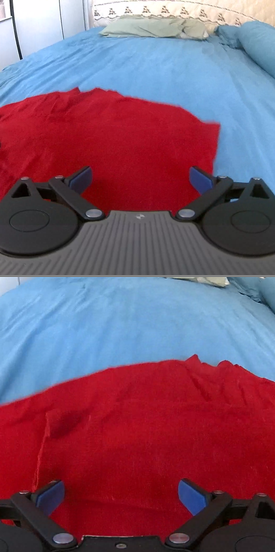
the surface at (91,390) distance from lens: 21 cm.
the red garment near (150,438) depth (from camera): 17 cm.
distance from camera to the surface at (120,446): 17 cm.
